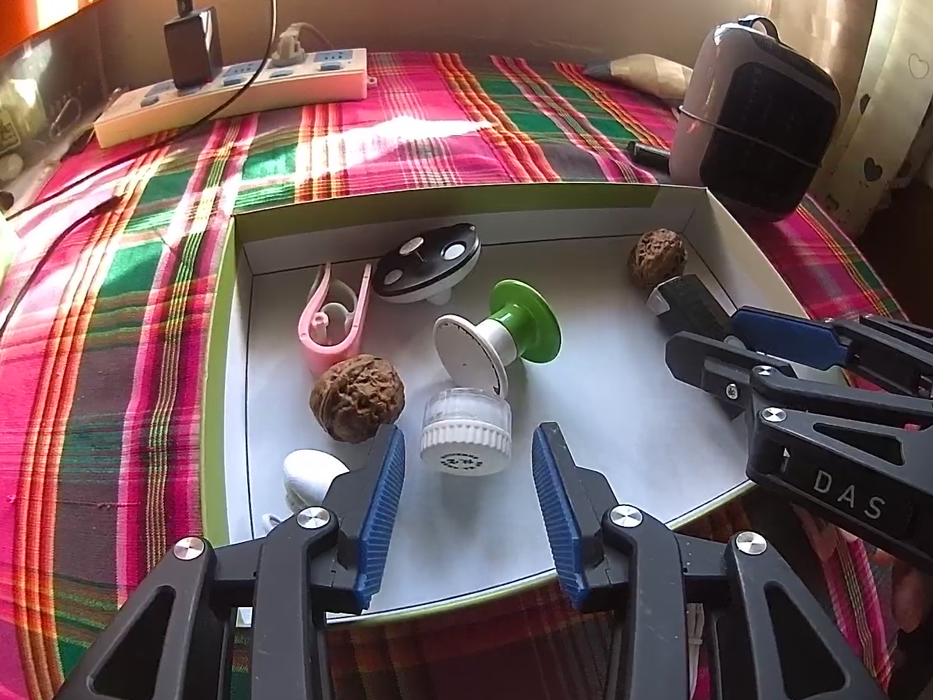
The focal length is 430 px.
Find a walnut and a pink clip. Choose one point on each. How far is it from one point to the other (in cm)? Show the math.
Walnut: at (360, 395), depth ~ 12.0 cm
Pink clip: at (329, 329), depth ~ 14.6 cm
Difference across the image ~ 2.6 cm
Depth difference = 14.6 - 12.0 = 2.6 cm
Distance = sqrt(difference across the image**2 + depth difference**2) = sqrt(2.6**2 + 2.6**2) = 3.7 cm
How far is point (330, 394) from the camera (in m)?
0.120
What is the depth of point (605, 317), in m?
0.181
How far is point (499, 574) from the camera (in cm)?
11.4
